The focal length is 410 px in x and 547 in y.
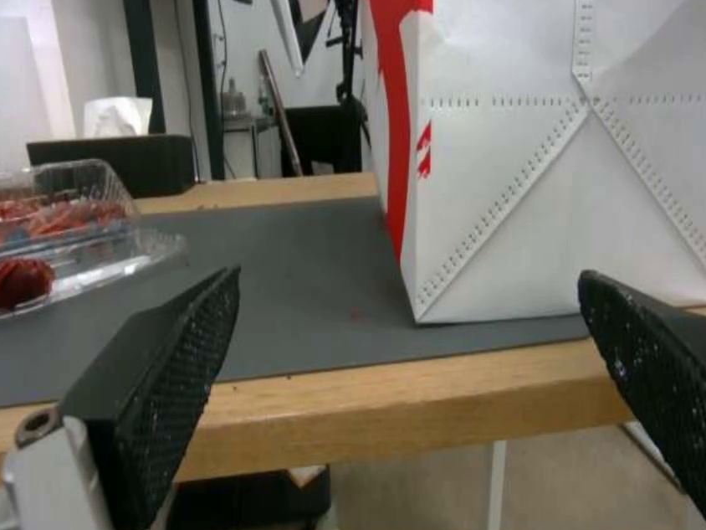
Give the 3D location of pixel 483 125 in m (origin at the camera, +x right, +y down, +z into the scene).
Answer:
(0.071, -0.057, 0.217)

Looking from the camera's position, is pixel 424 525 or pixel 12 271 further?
pixel 424 525

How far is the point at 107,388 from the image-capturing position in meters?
0.074

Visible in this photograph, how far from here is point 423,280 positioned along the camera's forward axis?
23.5 centimetres

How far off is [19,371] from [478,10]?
0.998 feet

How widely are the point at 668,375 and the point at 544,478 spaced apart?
4.462 feet

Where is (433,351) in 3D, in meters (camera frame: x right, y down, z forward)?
(0.044, 0.035, 0.221)

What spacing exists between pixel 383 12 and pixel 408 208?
107 millimetres

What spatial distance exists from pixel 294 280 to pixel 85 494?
0.269 meters

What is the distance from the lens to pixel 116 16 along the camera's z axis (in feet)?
3.062

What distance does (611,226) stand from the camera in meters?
0.227

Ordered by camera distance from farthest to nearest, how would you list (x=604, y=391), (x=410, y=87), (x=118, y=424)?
(x=410, y=87)
(x=604, y=391)
(x=118, y=424)

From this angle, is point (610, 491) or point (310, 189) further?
point (610, 491)

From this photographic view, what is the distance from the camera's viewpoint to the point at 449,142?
0.219 metres

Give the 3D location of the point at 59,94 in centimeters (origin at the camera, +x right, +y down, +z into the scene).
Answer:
(-54.5, -23.9, 77.6)

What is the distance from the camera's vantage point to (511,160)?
0.220 m

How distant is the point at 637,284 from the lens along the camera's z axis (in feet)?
0.763

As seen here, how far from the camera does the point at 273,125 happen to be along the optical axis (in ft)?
8.325

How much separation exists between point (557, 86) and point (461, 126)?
54mm

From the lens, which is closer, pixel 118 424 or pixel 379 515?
pixel 118 424

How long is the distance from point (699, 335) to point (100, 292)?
1.278 feet

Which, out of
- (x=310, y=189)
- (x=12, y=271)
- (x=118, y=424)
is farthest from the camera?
(x=310, y=189)

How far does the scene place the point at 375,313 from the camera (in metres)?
0.266
